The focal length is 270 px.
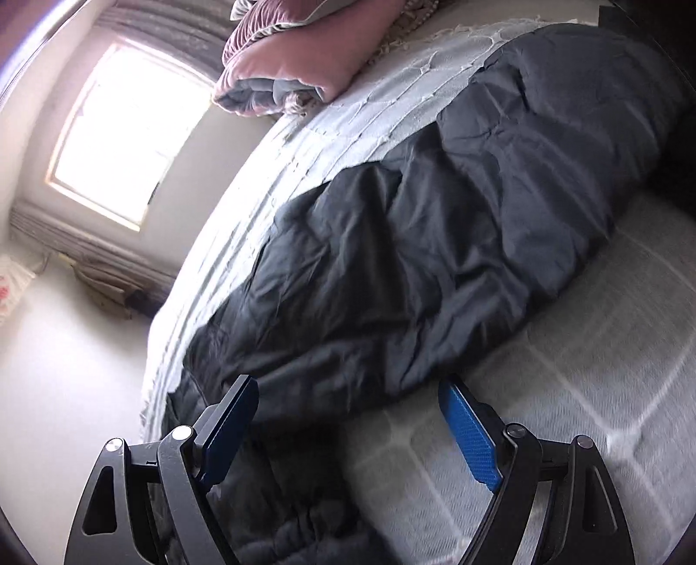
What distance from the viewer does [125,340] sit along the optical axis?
1.59 m

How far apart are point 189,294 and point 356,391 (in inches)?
28.67

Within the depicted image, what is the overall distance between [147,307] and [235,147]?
1.53 meters

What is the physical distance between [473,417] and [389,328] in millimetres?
65

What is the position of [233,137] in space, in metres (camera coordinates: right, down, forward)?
(-0.914, -1.315, 1.695)

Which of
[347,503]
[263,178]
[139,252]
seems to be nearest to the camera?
[347,503]

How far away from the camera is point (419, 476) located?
4.27 inches

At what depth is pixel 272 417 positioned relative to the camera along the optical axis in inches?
5.55

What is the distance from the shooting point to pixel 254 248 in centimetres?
39.7

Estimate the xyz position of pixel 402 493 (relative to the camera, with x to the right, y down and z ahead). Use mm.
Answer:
(28, 98, 110)

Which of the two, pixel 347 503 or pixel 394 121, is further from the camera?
pixel 394 121

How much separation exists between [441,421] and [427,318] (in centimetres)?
5.2

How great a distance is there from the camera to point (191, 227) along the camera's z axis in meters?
1.93

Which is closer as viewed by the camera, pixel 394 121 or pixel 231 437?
pixel 231 437

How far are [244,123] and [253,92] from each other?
4.393 ft

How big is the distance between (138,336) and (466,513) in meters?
2.46

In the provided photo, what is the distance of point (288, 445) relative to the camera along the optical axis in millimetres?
149

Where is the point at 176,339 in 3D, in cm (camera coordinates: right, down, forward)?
(-45.3, 9.6, 59.6)

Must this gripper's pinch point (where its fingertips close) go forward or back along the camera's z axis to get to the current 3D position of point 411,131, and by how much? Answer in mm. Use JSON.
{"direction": "forward", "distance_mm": 82}

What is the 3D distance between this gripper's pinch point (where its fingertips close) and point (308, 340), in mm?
36

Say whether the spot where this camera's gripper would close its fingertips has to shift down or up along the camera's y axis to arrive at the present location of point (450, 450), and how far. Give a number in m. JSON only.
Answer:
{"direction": "down", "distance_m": 0.033}

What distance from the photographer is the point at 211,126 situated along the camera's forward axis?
1573 mm

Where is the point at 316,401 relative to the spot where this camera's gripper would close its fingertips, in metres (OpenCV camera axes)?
(-0.018, 0.016, 0.007)

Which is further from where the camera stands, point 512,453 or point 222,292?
point 222,292

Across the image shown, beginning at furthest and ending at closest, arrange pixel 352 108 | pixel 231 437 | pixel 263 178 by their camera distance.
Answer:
pixel 263 178, pixel 352 108, pixel 231 437

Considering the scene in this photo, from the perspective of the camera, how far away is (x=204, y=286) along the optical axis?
0.56 meters

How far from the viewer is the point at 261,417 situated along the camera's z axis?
14.3 cm
